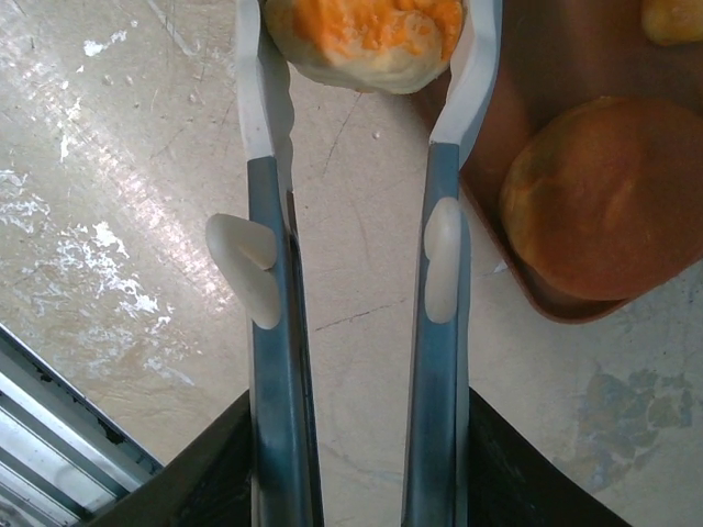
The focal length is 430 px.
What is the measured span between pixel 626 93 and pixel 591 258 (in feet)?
0.273

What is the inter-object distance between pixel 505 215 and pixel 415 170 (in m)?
0.048

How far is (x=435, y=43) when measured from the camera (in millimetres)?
116

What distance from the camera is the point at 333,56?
4.57 inches

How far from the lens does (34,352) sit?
220 mm

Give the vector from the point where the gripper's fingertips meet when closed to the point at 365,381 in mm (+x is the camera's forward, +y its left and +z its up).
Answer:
(152, -6, -37)

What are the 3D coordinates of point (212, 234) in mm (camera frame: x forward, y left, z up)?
(79, 26, 5)

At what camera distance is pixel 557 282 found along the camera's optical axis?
197mm

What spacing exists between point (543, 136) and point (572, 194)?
35 millimetres

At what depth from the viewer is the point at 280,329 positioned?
8.1cm

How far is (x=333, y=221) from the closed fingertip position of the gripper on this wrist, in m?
0.127

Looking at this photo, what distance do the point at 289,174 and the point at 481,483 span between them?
74 mm

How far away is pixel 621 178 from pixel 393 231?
9.9 centimetres

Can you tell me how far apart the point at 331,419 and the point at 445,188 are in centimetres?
20.3

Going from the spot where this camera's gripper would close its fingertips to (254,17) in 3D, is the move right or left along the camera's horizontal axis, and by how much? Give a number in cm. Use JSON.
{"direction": "left", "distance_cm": 2.4}

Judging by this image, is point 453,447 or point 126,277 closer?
point 453,447

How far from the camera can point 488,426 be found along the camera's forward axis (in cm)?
7.2

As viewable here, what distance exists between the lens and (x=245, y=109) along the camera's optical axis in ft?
0.318

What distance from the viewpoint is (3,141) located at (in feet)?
0.600

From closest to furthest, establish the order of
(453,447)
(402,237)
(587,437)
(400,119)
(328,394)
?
(453,447), (400,119), (402,237), (328,394), (587,437)

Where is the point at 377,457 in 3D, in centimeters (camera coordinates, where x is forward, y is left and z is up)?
(27.1, -1.6, -12.4)

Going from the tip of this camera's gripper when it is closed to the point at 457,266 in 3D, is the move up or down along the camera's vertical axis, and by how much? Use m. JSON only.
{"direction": "up", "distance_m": 0.032}

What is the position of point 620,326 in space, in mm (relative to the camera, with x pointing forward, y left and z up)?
(252, -159, -39)

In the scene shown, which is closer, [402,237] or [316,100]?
[316,100]

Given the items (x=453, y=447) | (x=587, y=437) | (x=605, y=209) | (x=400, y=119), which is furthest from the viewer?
(x=587, y=437)

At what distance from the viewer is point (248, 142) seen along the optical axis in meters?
0.096

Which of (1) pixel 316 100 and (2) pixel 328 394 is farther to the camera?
(2) pixel 328 394
